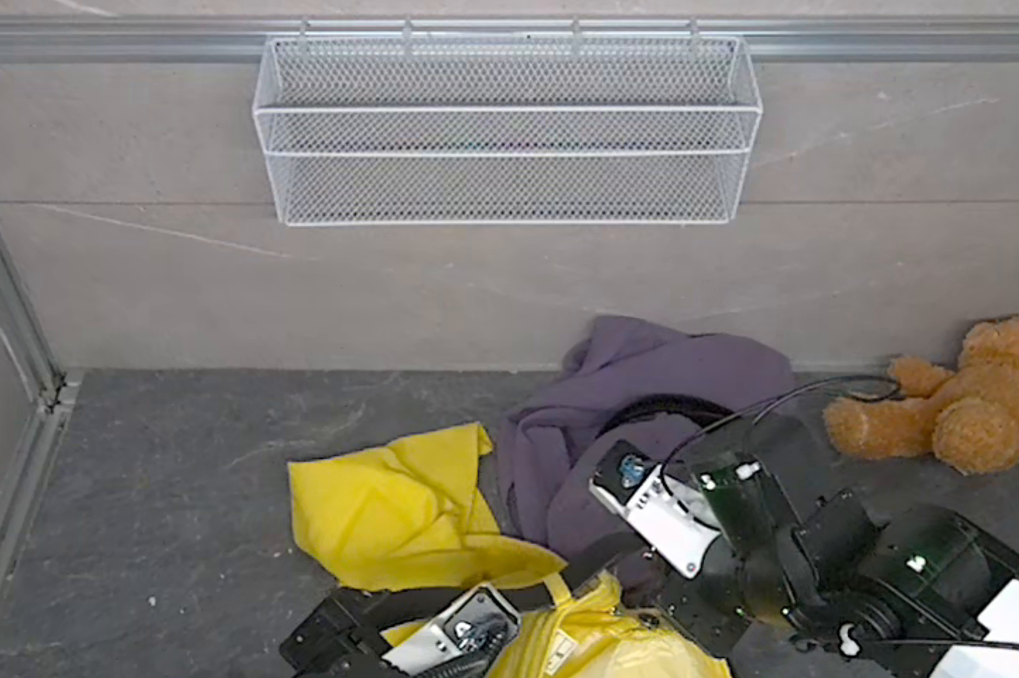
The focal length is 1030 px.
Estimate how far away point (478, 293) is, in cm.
117.6
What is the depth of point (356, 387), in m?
1.219
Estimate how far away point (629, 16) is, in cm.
92.9
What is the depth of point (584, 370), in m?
1.194
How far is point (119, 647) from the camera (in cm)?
100.5
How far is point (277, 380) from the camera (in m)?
1.231
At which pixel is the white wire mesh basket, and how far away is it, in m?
(338, 144), 0.954 m
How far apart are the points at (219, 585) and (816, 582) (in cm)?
67.9
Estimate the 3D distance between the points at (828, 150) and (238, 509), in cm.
71.6
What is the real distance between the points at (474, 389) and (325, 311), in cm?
19.6
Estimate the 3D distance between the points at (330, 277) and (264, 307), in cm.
8.5
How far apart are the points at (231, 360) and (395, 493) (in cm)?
33.0
